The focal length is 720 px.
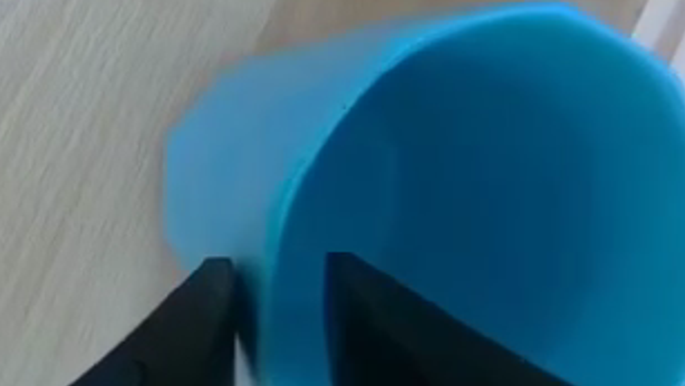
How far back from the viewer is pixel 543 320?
161mm

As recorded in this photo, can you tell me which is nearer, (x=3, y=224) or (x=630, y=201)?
(x=630, y=201)

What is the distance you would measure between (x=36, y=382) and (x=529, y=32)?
158 mm

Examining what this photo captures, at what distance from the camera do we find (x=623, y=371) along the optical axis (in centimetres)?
14.2

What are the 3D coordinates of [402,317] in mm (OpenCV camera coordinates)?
(6, 14, 85)

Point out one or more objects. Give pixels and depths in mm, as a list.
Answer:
- blue mug (496, 244): 177 mm

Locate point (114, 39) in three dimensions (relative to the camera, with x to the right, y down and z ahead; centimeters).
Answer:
(-6.2, -4.2, 18.9)

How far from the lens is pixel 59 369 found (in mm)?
198

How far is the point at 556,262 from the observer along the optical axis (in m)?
0.162

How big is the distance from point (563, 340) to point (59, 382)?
134 millimetres

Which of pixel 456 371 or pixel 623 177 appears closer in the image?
pixel 456 371

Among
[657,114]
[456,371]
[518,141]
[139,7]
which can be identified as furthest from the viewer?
[139,7]

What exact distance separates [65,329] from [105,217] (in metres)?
0.034

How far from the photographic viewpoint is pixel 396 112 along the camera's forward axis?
192 mm

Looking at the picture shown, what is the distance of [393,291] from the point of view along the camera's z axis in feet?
0.309

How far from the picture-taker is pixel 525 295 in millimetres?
166

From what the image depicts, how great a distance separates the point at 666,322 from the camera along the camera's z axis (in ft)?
0.458

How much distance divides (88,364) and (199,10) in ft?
0.349
